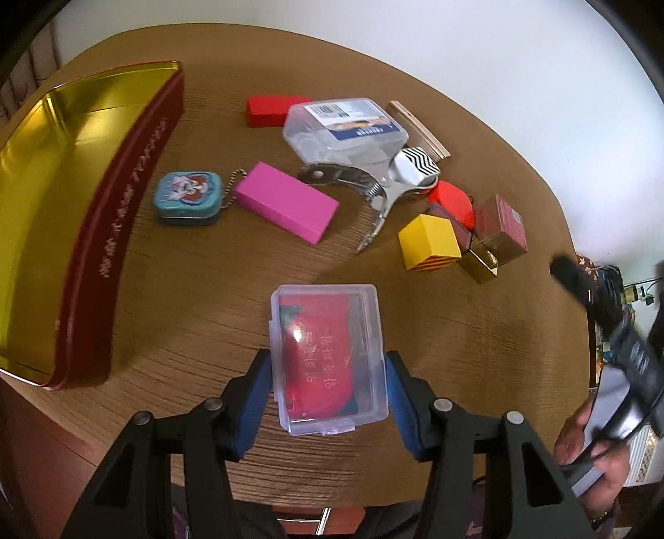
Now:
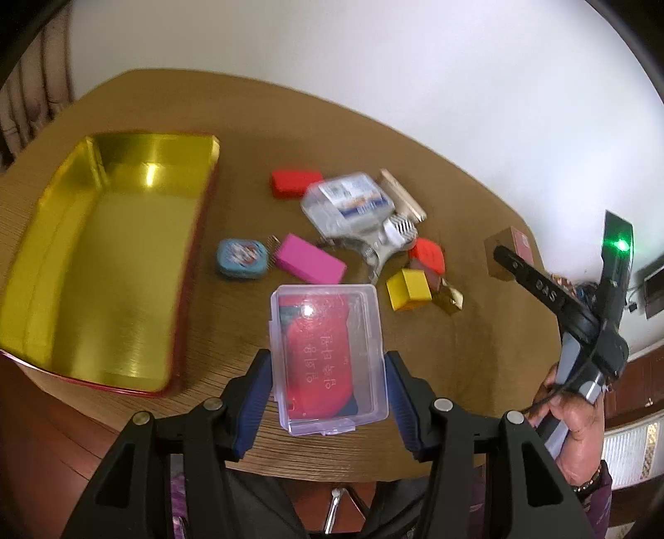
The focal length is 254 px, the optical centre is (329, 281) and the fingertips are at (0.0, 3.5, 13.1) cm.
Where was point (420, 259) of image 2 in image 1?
[444, 206]
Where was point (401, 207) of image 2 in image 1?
[417, 141]
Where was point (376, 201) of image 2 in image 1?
[383, 127]
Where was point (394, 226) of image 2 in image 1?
[408, 160]
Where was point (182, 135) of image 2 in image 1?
[142, 68]
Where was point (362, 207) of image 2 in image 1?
[363, 130]
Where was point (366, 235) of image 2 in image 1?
[370, 168]
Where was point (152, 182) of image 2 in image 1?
[110, 128]
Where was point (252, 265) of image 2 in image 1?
[199, 201]
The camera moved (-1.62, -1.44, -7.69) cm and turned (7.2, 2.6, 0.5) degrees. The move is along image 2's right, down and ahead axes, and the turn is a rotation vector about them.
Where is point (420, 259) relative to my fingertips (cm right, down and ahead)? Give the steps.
Match in image 1: (444, 206)
Lens distortion: too large to triangulate
Depth by eye ≈ 29.7 cm
Right of the camera ≈ 11.2 cm
Down from the camera ≈ -2.7 cm
Offset = (right, down, depth) - fingertips = (11.2, -2.7, 29.7) - (0.0, 3.5, 13.1) = (11.2, -6.2, 16.6) cm
Would the fingertips close on that exact spot? no
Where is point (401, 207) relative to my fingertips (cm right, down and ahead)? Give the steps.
Match in image 1: (417, 141)
Lens distortion: too large to triangulate
Depth by eye ≈ 30.1 cm
Right of the camera ≈ 9.1 cm
Down from the camera ≈ -9.4 cm
Offset = (right, down, depth) - fingertips = (9.1, -9.4, 30.1) - (0.0, 3.5, 13.1) = (9.1, -12.9, 17.0) cm
Would the fingertips close on that exact spot? no
